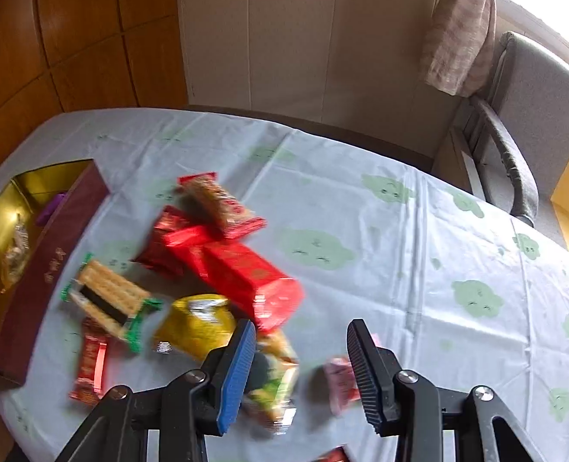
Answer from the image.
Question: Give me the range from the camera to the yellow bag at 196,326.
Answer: Approx. 0.162 m.

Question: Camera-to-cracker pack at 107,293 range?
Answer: Approx. 0.189 m.

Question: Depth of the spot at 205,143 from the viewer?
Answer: Approx. 0.354 m.

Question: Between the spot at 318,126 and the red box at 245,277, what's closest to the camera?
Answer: The red box at 245,277.

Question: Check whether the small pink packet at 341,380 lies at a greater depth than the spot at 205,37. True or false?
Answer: False.

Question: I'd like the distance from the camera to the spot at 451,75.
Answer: Approx. 0.661 m.

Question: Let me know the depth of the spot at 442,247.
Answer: Approx. 0.255 m.

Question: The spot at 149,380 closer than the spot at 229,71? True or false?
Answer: True.

